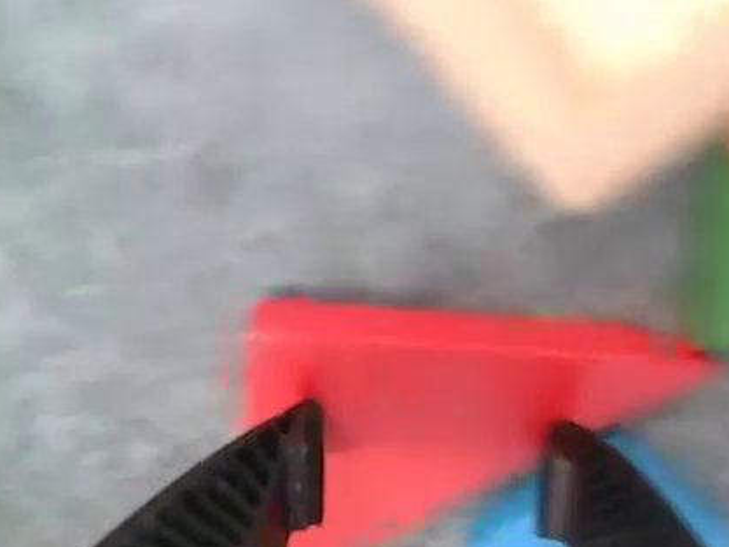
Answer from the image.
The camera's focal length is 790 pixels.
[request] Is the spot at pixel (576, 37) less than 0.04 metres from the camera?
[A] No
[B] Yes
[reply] A
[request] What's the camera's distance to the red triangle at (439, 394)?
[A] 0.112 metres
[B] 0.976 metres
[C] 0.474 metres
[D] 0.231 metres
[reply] A
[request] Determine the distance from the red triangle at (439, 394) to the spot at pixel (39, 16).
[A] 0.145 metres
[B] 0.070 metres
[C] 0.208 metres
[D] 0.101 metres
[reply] B
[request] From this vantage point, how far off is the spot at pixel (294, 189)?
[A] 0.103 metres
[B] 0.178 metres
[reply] A
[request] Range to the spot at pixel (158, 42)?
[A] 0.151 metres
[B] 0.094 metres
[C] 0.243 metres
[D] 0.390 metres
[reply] B
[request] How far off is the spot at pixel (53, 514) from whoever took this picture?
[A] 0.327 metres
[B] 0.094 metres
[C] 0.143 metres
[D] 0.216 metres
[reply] C
